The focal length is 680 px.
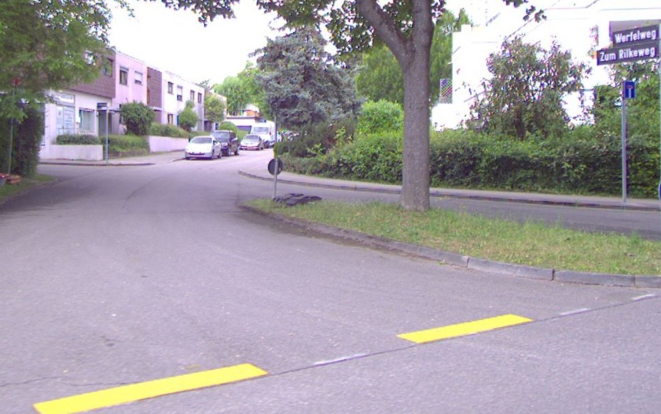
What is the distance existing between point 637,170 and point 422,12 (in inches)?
418

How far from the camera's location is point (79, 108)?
3963 cm

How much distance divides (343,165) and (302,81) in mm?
6103

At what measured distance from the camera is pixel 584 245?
31.1 feet

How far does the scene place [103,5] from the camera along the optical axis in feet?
72.8

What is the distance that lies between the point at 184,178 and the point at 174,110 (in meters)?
40.0

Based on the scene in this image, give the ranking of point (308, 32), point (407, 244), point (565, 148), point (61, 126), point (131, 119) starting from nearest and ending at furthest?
point (407, 244) → point (565, 148) → point (308, 32) → point (61, 126) → point (131, 119)

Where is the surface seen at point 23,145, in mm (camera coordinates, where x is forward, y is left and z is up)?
(22074, 10511, 1970)

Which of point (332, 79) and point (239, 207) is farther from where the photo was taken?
point (332, 79)

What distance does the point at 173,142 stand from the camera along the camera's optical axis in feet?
168

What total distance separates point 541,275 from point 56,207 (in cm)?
1013

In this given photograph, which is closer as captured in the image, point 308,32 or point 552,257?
point 552,257

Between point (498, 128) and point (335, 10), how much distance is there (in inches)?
309

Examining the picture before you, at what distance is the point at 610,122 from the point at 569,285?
14.2m

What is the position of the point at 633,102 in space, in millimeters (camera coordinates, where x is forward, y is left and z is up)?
(22848, -9178, 3154)

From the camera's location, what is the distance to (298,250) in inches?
376

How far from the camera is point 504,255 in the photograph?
903 cm

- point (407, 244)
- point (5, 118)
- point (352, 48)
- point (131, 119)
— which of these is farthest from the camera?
point (131, 119)

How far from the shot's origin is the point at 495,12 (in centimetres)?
4724

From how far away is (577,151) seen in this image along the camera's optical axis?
20648mm

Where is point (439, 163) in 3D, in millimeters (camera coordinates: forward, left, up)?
(22654, -3370, 1353)

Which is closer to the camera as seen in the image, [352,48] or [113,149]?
[352,48]

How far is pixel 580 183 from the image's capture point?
67.8 ft
